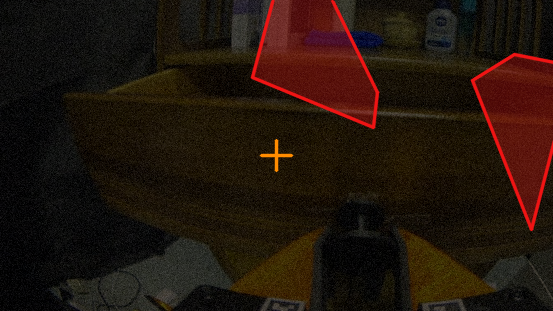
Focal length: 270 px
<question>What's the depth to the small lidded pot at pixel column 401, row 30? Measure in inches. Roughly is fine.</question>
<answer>15 inches</answer>
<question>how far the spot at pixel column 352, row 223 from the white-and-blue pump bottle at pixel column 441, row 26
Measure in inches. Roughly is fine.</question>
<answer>19 inches</answer>
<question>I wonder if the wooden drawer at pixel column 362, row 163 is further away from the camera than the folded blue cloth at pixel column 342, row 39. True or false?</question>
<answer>false</answer>
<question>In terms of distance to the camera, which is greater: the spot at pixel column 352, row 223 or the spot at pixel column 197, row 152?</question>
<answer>the spot at pixel column 197, row 152</answer>
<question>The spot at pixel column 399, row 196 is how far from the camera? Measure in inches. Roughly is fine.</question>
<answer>5 inches</answer>
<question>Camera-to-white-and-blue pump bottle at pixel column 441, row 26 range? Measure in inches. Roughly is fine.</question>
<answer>15 inches</answer>
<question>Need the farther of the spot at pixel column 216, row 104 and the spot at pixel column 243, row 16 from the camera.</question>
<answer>the spot at pixel column 243, row 16</answer>
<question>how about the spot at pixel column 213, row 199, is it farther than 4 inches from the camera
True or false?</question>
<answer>true</answer>
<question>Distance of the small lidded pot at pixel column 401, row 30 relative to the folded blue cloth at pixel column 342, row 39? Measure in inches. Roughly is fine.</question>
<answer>5 inches</answer>
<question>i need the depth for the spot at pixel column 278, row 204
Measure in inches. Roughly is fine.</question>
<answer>6 inches</answer>
